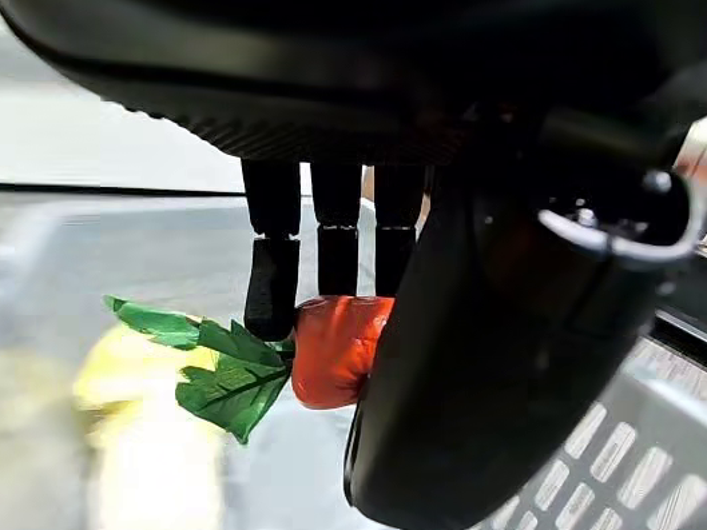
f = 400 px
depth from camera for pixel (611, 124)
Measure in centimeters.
5.2
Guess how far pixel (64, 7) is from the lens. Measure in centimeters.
4.8
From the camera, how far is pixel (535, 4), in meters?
0.044
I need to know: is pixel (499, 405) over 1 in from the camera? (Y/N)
Y.
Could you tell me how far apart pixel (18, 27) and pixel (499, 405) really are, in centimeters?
8.5
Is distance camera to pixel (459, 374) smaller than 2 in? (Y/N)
N.
